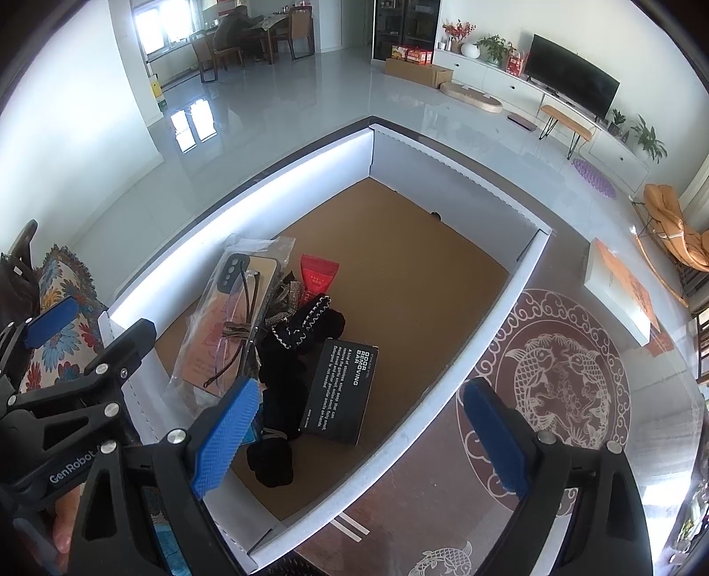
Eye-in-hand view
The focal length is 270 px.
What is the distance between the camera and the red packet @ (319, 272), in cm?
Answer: 23.4 cm
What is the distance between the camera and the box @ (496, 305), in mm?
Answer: 185 mm
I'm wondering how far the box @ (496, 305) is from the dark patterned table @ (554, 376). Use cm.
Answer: 15.1 cm
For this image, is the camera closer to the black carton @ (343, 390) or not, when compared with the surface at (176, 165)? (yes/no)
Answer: Yes
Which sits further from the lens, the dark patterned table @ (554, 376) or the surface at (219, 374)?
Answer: The dark patterned table @ (554, 376)
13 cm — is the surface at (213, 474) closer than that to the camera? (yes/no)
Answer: Yes
